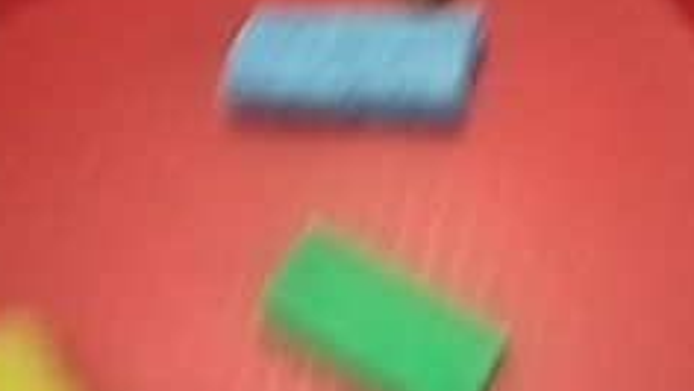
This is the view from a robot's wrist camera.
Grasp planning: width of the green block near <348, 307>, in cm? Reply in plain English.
From the image, the width of the green block near <348, 307> is estimated at 3.1 centimetres.
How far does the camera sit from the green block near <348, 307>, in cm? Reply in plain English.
The distance from the camera to the green block near <348, 307> is 26.4 centimetres.
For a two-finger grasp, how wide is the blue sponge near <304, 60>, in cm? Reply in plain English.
The physical width of the blue sponge near <304, 60> comes out to 3.3 centimetres.
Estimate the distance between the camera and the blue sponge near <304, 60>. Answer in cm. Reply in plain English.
Relative to the camera, the blue sponge near <304, 60> sits at a depth of 28.1 centimetres.
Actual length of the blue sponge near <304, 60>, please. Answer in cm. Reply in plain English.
A ruler laid along the blue sponge near <304, 60> would read about 7.2 centimetres.
